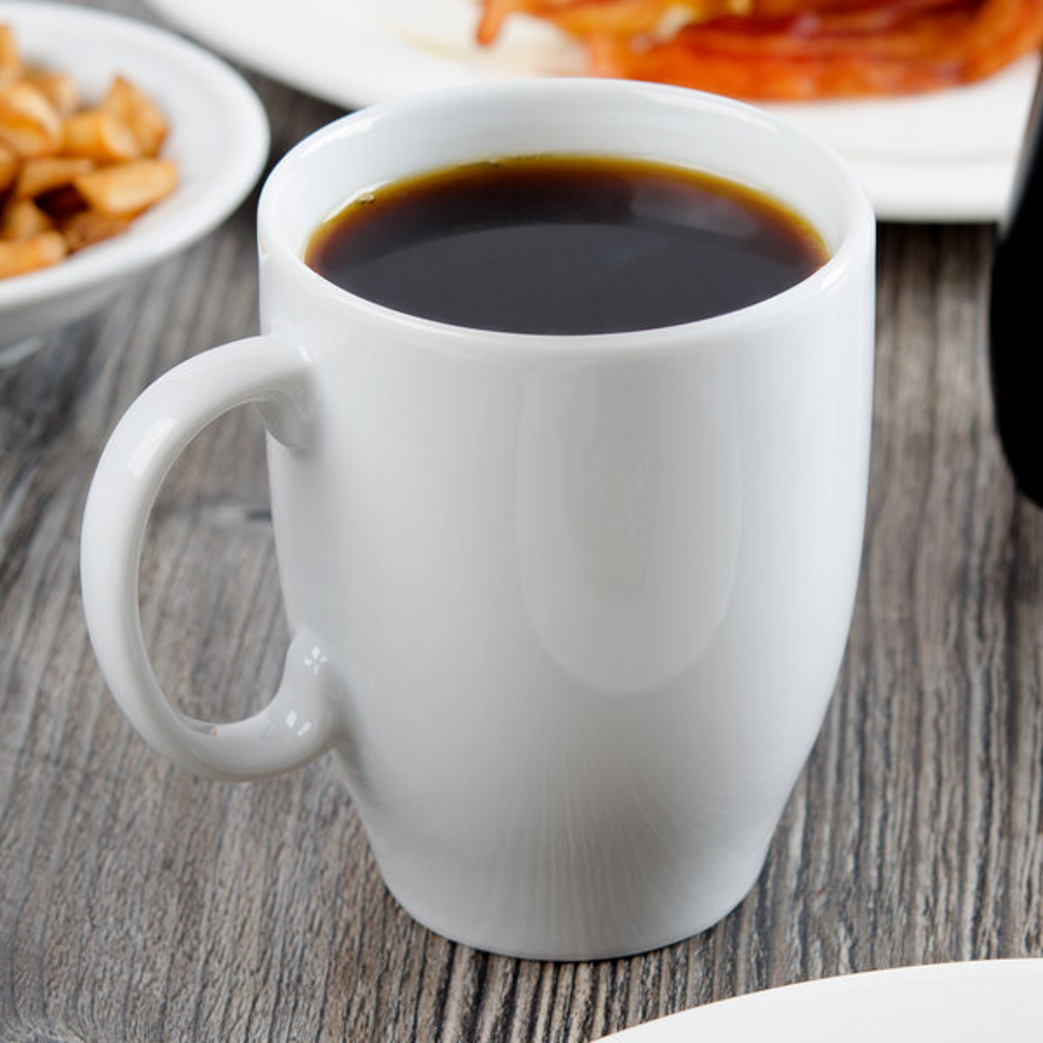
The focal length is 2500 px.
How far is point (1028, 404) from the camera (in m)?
0.466
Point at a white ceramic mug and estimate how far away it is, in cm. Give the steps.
Position in the image: (534, 539)
Edges: (513, 949), (555, 80)
Size in pixels = √((555 − 513)² + (949 − 80)²) = 870 px
Actual size ≈ 11.9 cm
Depth = focal length × actual size ÷ size in pixels = 2500 × 11.9 ÷ 870 = 34.2 cm
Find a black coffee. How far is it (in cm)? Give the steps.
Position in the image: (564, 247)
Edges: (310, 244), (824, 251)
Size in pixels = √((824 − 310)² + (251 − 244)²) = 514 px
Actual size ≈ 7.5 cm
Depth = focal length × actual size ÷ size in pixels = 2500 × 7.5 ÷ 514 = 36.5 cm
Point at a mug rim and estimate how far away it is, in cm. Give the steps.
Position in the image: (581, 343)
Edges: (258, 207), (873, 228)
Size in pixels = √((873 − 258)² + (228 − 207)²) = 615 px
Actual size ≈ 8.4 cm
Depth = focal length × actual size ÷ size in pixels = 2500 × 8.4 ÷ 615 = 34.1 cm
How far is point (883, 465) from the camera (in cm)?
48.5
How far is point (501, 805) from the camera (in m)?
0.356
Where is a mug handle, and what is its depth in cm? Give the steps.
Position in the image: (122, 562)
Edges: (181, 364), (212, 777)
Size in pixels = √((212 − 181)² + (777 − 364)²) = 414 px
Actual size ≈ 5.6 cm
Depth = focal length × actual size ÷ size in pixels = 2500 × 5.6 ÷ 414 = 33.8 cm
